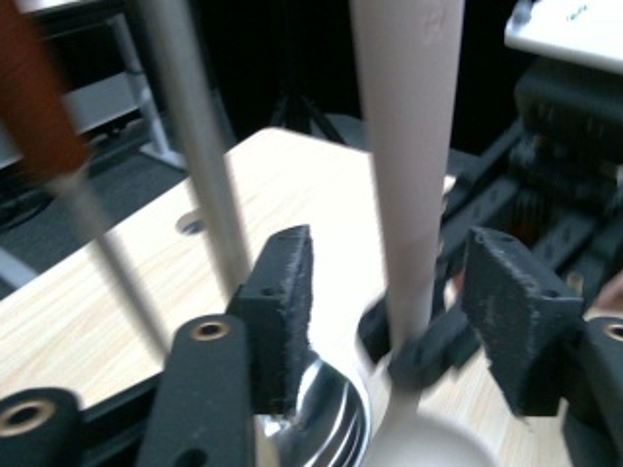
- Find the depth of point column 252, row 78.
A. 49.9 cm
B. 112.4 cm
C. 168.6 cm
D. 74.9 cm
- C
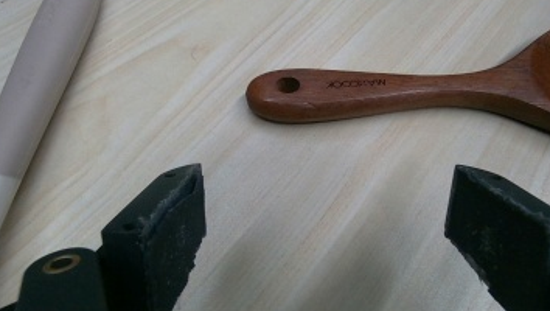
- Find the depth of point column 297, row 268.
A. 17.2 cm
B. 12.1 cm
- B
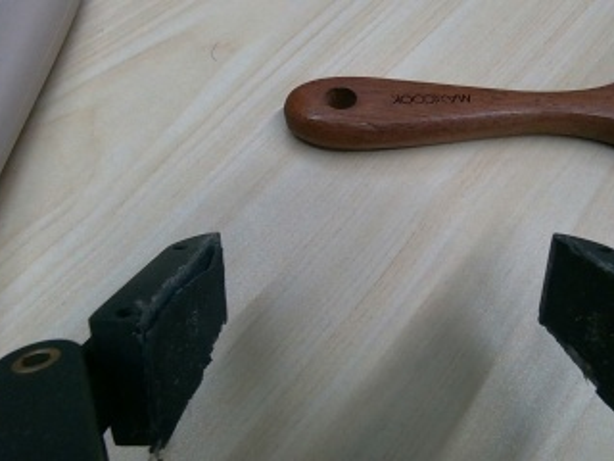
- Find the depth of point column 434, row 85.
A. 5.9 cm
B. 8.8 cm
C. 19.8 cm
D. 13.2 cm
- D
